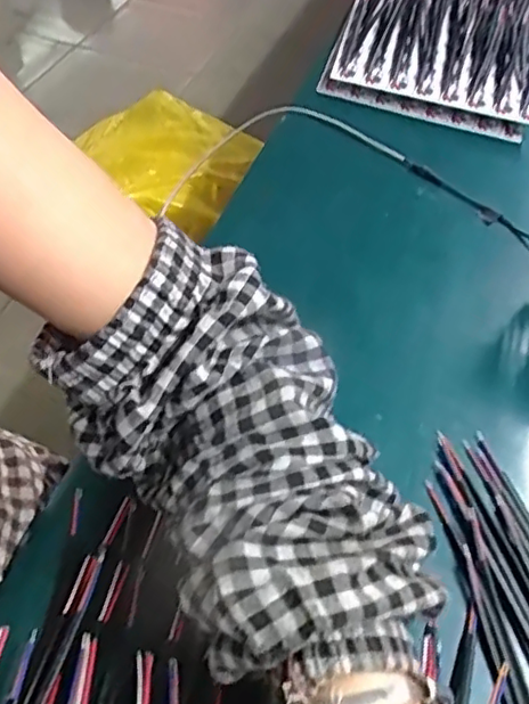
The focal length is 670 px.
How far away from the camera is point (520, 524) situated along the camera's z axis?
39.9 centimetres

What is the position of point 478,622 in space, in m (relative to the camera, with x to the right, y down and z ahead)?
(0.111, 0.141, 0.362)

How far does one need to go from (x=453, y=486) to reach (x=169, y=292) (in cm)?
23.0

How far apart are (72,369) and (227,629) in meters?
0.111

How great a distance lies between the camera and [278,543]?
0.796ft

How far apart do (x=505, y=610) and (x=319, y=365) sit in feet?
0.601

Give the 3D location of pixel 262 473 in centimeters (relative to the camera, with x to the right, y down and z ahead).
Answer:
(-0.1, 4.6, 25.6)

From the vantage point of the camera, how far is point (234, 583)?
23.0 centimetres

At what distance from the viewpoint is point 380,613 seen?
0.743 ft

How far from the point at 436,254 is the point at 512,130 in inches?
7.09

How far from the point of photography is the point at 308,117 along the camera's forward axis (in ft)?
2.028

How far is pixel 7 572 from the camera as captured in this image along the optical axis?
0.370 meters

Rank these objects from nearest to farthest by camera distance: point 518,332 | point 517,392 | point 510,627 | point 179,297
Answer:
point 179,297, point 510,627, point 518,332, point 517,392

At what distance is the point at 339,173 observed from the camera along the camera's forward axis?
1.968 feet

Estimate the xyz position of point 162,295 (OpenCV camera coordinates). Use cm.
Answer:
(-4.0, -2.2, 26.3)

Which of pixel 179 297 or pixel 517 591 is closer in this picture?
pixel 179 297

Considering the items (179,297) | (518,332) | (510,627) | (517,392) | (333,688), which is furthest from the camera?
(517,392)

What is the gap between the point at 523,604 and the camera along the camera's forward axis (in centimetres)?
37.0

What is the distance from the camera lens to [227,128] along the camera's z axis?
104.9cm

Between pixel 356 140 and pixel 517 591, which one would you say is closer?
pixel 517 591

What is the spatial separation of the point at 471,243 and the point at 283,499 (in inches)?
14.57

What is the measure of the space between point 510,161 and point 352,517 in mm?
489

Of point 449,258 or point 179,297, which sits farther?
point 449,258
